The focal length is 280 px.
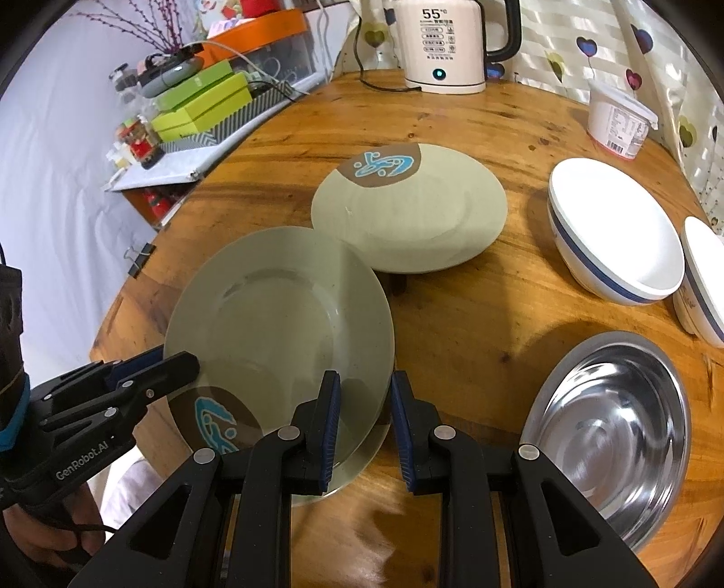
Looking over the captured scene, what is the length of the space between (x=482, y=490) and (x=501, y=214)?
174 millimetres

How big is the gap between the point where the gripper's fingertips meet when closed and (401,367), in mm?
34

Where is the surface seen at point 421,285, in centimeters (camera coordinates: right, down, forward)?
(3.9, -1.4, 17.8)

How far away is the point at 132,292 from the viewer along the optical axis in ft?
0.822

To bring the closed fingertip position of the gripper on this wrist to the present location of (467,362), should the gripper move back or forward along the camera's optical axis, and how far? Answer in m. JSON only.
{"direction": "forward", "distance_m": 0.019}

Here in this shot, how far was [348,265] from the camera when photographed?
0.145m

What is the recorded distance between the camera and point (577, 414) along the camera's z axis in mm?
113

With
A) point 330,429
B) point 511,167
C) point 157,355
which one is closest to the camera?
point 330,429

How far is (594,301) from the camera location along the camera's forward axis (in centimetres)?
14.5

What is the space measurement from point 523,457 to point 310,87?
74.8cm

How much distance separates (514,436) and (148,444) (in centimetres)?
26.5

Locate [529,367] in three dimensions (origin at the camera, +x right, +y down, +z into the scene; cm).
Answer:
(9.8, 3.5, 13.8)

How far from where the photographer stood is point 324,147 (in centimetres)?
29.0

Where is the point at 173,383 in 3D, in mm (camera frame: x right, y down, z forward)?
(-106, 43, 127)

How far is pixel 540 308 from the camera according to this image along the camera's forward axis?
0.501ft

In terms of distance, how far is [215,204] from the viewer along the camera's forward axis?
283mm

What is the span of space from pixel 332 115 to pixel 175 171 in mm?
316

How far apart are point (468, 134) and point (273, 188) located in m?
0.229

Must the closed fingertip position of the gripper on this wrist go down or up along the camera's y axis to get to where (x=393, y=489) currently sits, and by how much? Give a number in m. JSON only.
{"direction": "down", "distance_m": 0.060}

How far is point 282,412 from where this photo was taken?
13.5cm

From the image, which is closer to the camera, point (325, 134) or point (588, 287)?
point (588, 287)

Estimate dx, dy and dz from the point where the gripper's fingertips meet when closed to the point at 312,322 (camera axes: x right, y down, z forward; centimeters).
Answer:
(-2.8, -2.8, 2.0)

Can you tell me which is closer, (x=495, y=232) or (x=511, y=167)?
(x=495, y=232)

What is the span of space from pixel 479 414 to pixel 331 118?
1.317ft

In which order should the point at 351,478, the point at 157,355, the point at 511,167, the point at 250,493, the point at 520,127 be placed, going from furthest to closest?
the point at 520,127 → the point at 511,167 → the point at 157,355 → the point at 351,478 → the point at 250,493

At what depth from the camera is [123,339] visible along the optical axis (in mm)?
219
